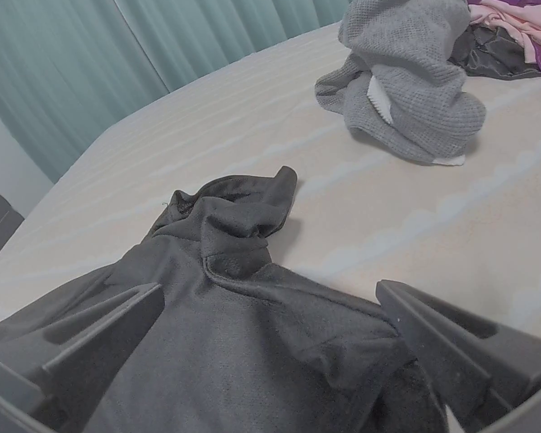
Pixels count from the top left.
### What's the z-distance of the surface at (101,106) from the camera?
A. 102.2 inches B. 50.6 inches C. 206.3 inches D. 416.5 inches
B.

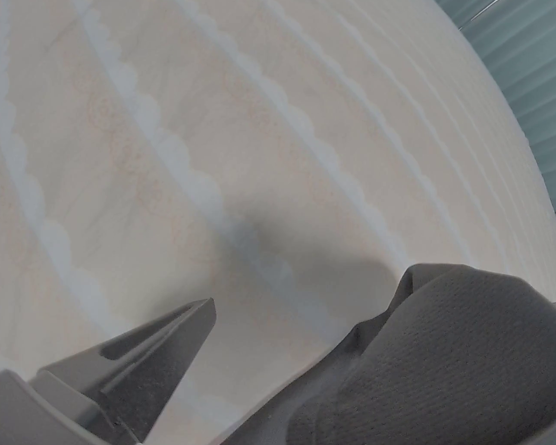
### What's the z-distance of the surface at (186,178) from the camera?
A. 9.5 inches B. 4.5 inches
B.

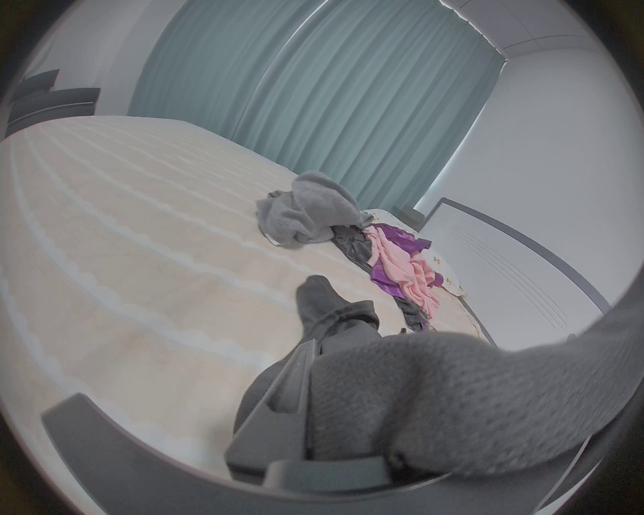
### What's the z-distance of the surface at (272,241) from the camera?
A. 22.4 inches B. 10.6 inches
B.

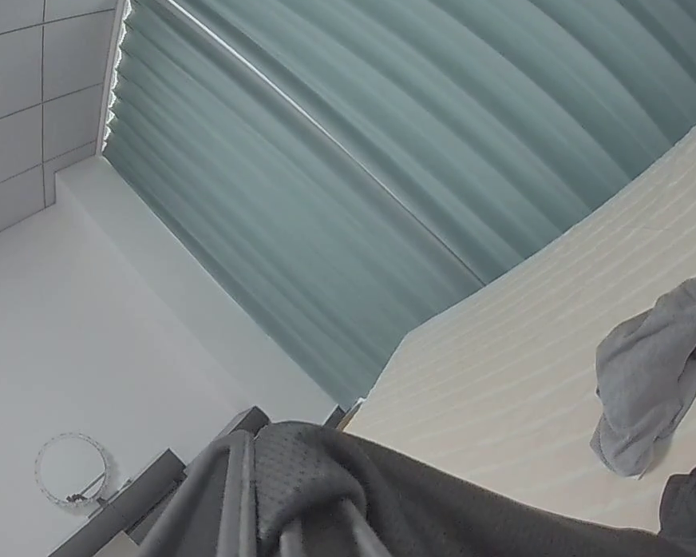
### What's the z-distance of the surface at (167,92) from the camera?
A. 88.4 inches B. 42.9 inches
A.

